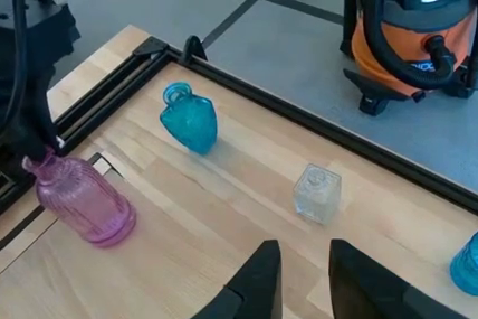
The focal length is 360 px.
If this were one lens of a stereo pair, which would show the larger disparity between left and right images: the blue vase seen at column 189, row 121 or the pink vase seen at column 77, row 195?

the pink vase

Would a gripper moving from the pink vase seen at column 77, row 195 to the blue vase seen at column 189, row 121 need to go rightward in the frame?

yes

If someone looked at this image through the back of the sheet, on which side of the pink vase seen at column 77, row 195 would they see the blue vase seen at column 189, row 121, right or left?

left

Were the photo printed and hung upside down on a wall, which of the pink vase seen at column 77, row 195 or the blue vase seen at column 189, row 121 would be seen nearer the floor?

the blue vase

